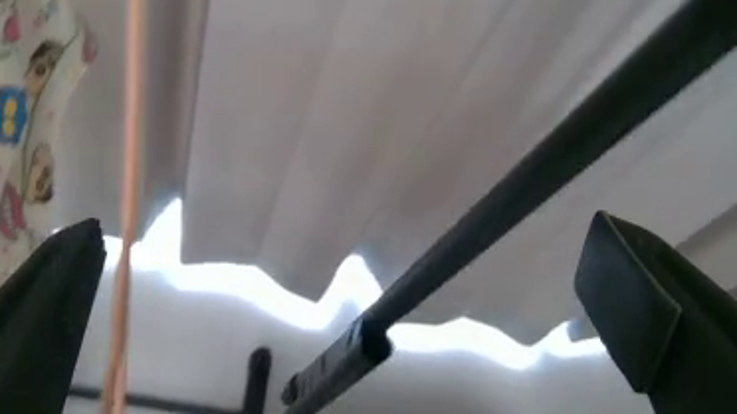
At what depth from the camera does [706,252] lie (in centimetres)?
122.3

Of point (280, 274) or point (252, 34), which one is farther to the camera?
point (280, 274)

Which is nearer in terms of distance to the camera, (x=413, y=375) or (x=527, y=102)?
(x=527, y=102)

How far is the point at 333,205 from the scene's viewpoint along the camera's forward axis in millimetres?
1191

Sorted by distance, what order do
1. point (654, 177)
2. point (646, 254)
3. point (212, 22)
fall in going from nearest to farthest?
point (646, 254), point (212, 22), point (654, 177)

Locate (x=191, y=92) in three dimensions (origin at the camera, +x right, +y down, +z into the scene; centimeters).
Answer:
(-26.9, -17.4, 95.1)

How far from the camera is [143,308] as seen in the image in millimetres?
1157

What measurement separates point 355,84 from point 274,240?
0.438 meters

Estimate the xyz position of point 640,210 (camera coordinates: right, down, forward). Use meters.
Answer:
(0.453, 0.008, 1.125)

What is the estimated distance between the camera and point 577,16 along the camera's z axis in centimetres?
80.3

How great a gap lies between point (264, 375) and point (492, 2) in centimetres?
75.5

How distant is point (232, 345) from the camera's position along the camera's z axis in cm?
118.6

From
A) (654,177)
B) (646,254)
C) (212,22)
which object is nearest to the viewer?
(646,254)

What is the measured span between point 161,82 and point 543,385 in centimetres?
97.4

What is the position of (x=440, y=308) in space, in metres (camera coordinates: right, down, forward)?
(0.144, 0.206, 1.315)

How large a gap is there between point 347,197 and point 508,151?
0.300 metres

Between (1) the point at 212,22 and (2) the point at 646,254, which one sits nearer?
(2) the point at 646,254

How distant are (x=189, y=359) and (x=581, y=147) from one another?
1.034 meters

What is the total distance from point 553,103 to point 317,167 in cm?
38.7

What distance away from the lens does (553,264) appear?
1277 millimetres

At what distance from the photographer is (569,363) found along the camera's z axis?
4.611 feet

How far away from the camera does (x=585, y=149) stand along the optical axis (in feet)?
0.841

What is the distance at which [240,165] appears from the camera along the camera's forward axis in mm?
1114
